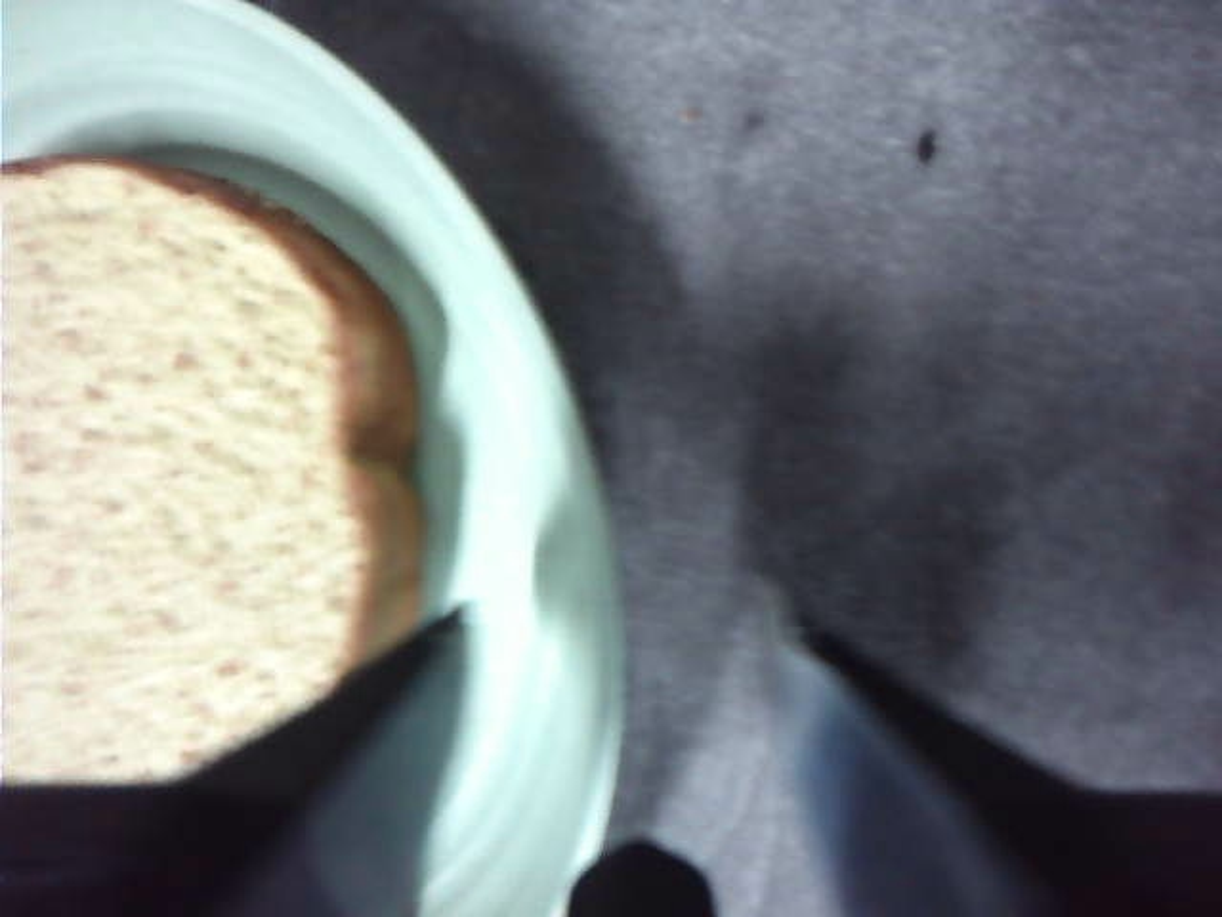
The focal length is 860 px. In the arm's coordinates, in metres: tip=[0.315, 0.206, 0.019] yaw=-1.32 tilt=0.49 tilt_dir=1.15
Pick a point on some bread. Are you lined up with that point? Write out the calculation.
Bread: pixel (214, 514)
Going straight down, the gripper lands at: (625, 622)
Error right in the image ≈ -0.070 m
Error up in the image ≈ 0.014 m
Image right, in the arm's axes = (cos(yaw), sin(yaw)) = (cos(-1.32), sin(-1.32)) = (0.248, -0.969)
Image up, in the arm's axes = (-sin(yaw), cos(yaw)) = (0.969, 0.248)
Move = error right * image right + error up * image up = -0.070 * (0.248, -0.969) + 0.014 * (0.969, 0.248) = (-0.004, 0.071) m
Goal = tip + move = (0.315, 0.206) + (-0.004, 0.071) = (0.311, 0.277) m
Distance to move = sqrt((-0.004)^2 + 0.071^2) = 0.071 m
Lined up (within 0.02 m)? 0.071 >= 0.02, so no
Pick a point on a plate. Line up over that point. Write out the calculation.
Plate: pixel (201, 85)
Going straight down, the gripper lands at: (625, 622)
Error right in the image ≈ -0.073 m
Error up in the image ≈ 0.086 m
Image right, in the arm's axes = (cos(yaw), sin(yaw)) = (cos(-1.32), sin(-1.32)) = (0.248, -0.969)
Image up, in the arm's axes = (-sin(yaw), cos(yaw)) = (0.969, 0.248)
Move = error right * image right + error up * image up = -0.073 * (0.248, -0.969) + 0.086 * (0.969, 0.248) = (0.065, 0.092) m
Goal = tip + move = (0.315, 0.206) + (0.065, 0.092) = (0.380, 0.298) m
Distance to move = sqrt(0.065^2 + 0.092^2) = 0.113 m
Lined up before moving (within 0.02 m)? 0.113 >= 0.02, so no
